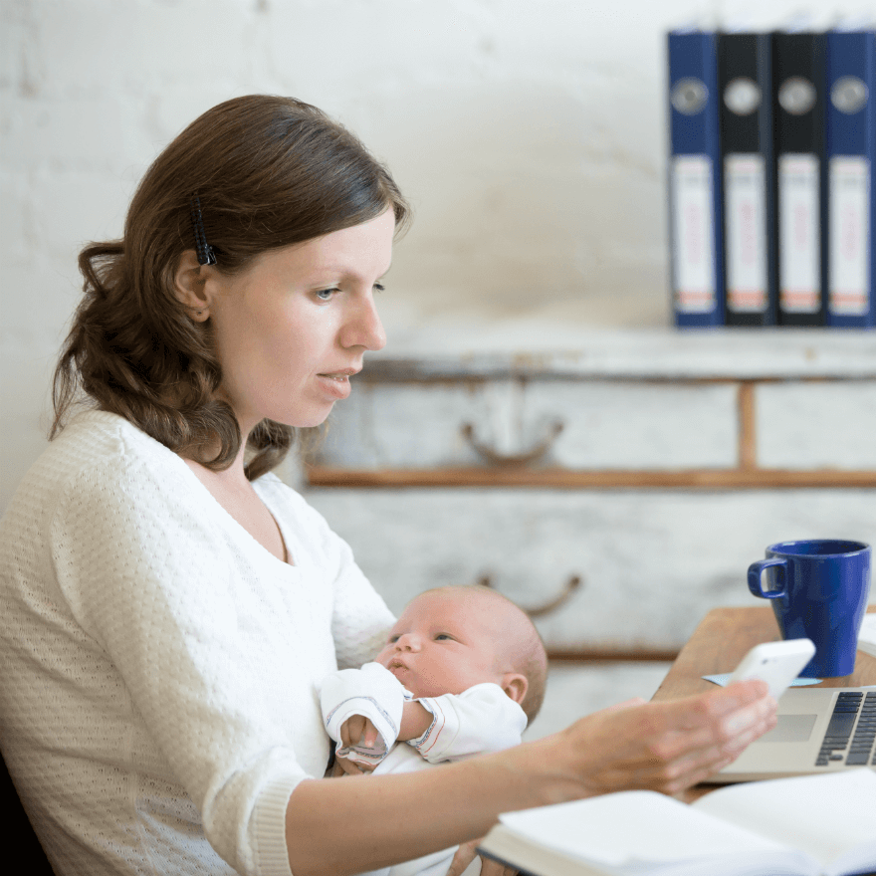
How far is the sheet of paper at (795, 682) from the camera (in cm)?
247.3
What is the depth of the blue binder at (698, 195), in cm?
309.6
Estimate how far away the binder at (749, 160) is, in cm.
308.9
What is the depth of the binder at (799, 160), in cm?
308.0
